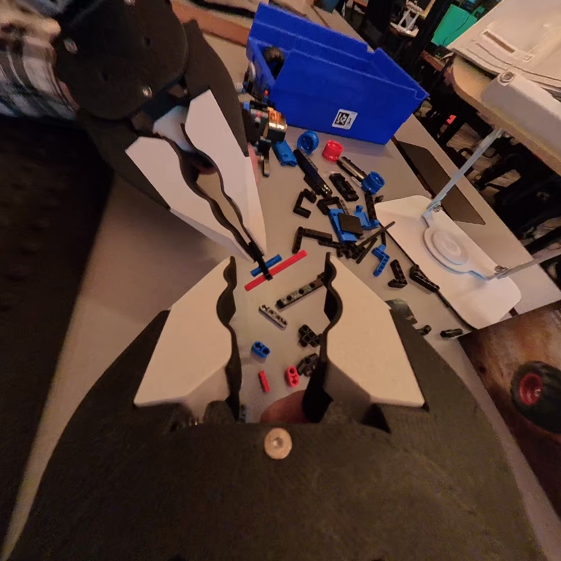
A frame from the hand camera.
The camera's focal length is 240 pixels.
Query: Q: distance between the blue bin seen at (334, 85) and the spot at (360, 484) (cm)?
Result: 49.2 centimeters
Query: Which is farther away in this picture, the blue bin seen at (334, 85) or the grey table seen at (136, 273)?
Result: the blue bin
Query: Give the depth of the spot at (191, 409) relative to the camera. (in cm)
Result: 6.3 centimeters
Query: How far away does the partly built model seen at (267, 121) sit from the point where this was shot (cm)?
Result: 31.8 centimeters
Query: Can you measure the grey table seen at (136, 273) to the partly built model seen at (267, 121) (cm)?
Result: 26.1 centimeters
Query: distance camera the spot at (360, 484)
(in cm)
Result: 4.4 centimeters
